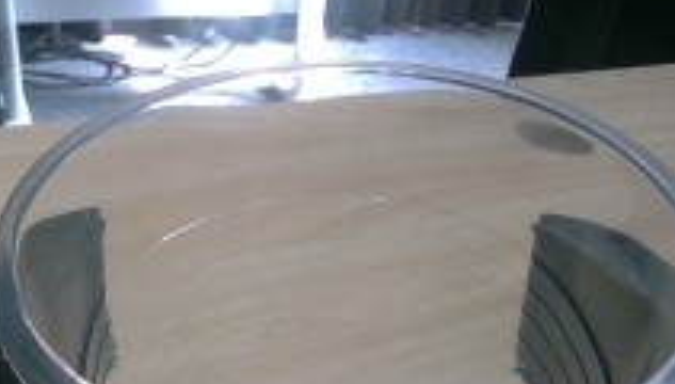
- Camera-wise, the surface at (199, 305) or the surface at (519, 129), which is closer?
- the surface at (519, 129)
- Camera-wise, the surface at (491, 46) or the surface at (151, 318), which is closer?
- the surface at (151, 318)
- Camera-wise, the surface at (331, 168) or the surface at (116, 193), which is closer?
- the surface at (116, 193)
- From the camera, how far is the surface at (1, 305) in centimeters?
- ~6.7 cm
